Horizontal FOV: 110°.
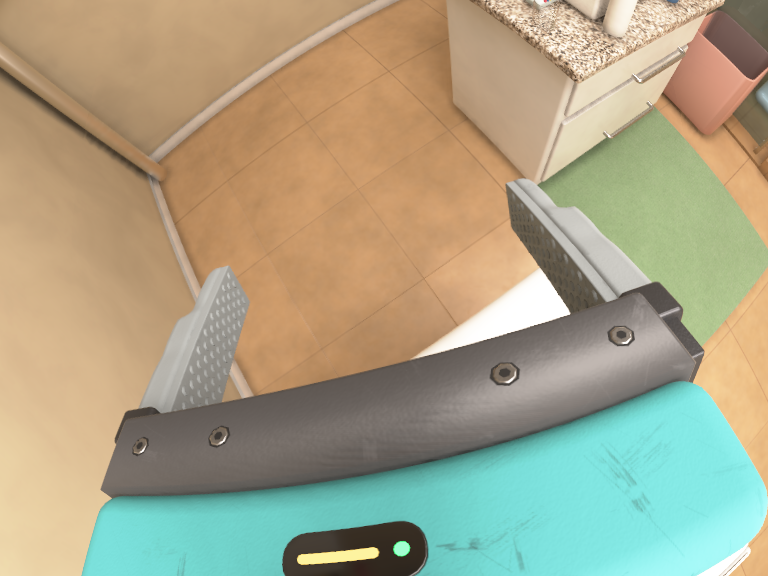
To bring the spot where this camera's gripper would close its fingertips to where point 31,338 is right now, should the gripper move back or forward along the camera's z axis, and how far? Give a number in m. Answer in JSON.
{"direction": "forward", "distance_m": 0.466}

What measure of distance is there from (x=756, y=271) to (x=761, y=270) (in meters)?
0.035

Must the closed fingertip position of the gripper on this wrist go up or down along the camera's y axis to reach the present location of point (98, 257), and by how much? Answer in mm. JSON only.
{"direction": "up", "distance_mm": 78}

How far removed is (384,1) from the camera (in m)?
1.741

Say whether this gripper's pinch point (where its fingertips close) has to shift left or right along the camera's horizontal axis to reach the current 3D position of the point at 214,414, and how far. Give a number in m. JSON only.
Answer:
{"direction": "left", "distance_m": 0.026}

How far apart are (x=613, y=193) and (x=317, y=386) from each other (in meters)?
1.609

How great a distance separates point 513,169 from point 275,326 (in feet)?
3.625

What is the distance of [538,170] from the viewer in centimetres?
129.9

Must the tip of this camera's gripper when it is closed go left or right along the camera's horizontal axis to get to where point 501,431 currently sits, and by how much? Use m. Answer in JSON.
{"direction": "right", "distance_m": 0.022}

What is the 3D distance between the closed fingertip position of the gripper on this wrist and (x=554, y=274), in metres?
0.070

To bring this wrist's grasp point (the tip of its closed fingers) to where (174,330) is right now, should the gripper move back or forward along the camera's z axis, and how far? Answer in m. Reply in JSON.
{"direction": "back", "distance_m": 0.029}

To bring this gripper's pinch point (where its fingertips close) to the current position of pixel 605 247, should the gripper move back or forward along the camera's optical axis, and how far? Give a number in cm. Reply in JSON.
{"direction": "back", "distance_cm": 5.8}

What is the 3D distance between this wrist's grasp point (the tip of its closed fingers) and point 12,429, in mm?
772

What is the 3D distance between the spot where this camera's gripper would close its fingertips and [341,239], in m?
1.384

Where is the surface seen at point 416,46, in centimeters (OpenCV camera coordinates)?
(15.6, -116.0, 167.5)

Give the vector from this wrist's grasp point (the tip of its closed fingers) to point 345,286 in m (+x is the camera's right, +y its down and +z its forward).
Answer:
(-0.137, 0.011, 1.321)

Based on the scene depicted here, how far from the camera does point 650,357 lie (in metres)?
0.052

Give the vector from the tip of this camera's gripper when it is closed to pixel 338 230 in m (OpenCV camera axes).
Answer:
(-0.170, -0.206, 1.376)

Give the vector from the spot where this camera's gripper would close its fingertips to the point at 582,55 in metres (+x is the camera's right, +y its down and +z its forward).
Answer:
(0.476, -0.533, 0.601)

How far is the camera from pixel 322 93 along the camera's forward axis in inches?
66.95
